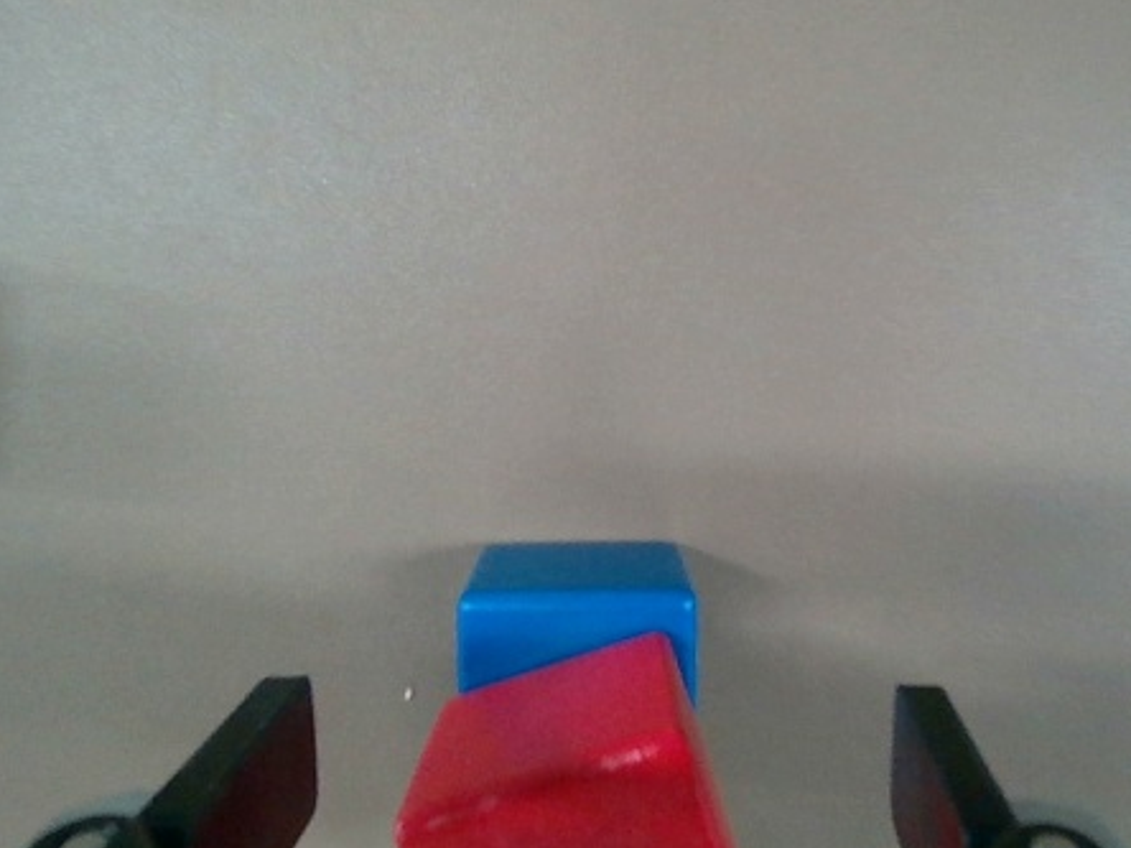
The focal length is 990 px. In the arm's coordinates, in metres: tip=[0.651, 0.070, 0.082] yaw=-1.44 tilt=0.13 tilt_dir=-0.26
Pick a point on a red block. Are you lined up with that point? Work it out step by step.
Red block: pixel (584, 818)
Spot straight below the gripper: (614, 705)
Gap right in the picture ≈ -0.005 m
Gap up in the picture ≈ -0.013 m
Picture right, in the arm's axes = (cos(yaw), sin(yaw)) = (cos(-1.44), sin(-1.44)) = (0.130, -0.991)
Picture up, in the arm's axes = (-sin(yaw), cos(yaw)) = (0.991, 0.130)
Move = gap right * picture right + gap up * picture up = -0.005 * (0.130, -0.991) + (-0.013) * (0.991, 0.130) = (-0.014, 0.003) m
New position = tip + move = (0.651, 0.070) + (-0.014, 0.003) = (0.637, 0.073) m
Length of the move = sqrt((-0.014)^2 + 0.003^2) = 0.014 m
Lined up (within 0.02 m)? 0.014 < 0.02, so yes
